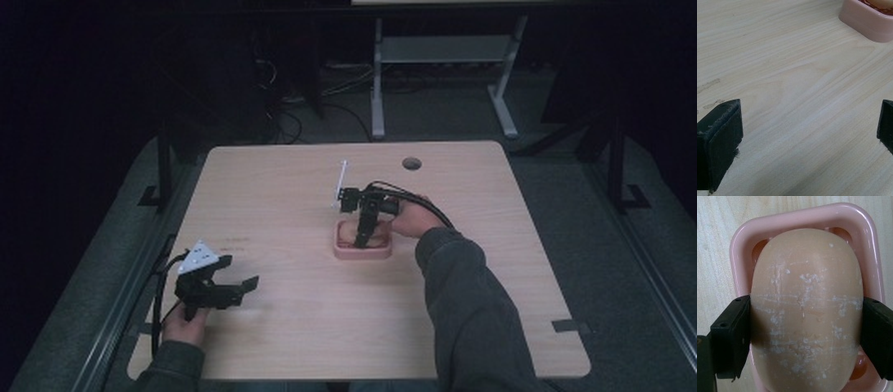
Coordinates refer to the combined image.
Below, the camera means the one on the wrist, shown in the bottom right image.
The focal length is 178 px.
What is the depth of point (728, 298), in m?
0.138
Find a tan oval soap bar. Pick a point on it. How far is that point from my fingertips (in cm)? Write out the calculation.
Where the fingertips would meet: at (800, 304), depth ≈ 11.2 cm
Tan oval soap bar: at (805, 314), depth ≈ 7.3 cm
Forward = object depth − fingertip depth = 7.3 − 11.2 = -3.9 cm
Right of the fingertips ≈ -0.1 cm
Down from the fingertips ≈ 0.2 cm
Total distance = √(forward² + right² + down²) = √((-3.9)² + (-0.1)² + 0.2²) = 3.9 cm
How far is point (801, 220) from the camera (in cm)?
9.4
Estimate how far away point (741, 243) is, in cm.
9.9
